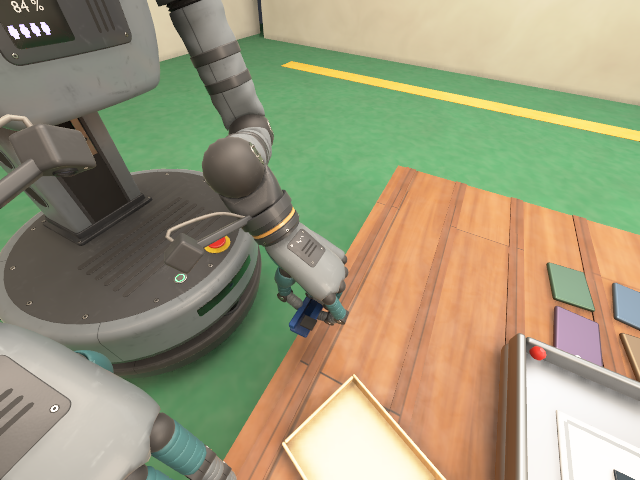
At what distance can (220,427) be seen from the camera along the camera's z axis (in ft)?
1.66

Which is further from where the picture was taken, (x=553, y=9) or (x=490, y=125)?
(x=553, y=9)

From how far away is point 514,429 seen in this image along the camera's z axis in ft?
1.12

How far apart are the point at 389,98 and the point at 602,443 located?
1.73m

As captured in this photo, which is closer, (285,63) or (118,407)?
(118,407)

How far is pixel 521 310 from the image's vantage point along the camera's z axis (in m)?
0.51

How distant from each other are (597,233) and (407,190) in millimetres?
461

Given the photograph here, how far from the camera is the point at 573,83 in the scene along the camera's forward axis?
1.85 metres

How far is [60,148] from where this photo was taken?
0.487 feet

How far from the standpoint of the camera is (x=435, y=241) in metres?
0.63

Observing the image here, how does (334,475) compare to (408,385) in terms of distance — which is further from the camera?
(408,385)

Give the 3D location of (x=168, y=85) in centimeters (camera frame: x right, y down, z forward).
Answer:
(-91.1, -92.9, 166.1)

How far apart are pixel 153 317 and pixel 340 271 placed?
298 mm

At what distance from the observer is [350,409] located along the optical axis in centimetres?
39.1

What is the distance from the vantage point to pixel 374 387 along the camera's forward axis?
416 mm

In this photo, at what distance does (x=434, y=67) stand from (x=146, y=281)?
2486 mm

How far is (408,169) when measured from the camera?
2.728 ft

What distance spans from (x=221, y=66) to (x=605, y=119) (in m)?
2.19

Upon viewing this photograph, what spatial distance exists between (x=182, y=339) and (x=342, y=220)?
1.904 feet

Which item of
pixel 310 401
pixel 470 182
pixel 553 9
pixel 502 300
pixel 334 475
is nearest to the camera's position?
pixel 334 475

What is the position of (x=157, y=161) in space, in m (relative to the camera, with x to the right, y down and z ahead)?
(-0.644, -0.311, 1.094)

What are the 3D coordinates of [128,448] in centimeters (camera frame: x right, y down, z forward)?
(-8.9, 9.7, 12.8)

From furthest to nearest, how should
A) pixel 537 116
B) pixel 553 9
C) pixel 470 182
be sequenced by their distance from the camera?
pixel 553 9 → pixel 537 116 → pixel 470 182
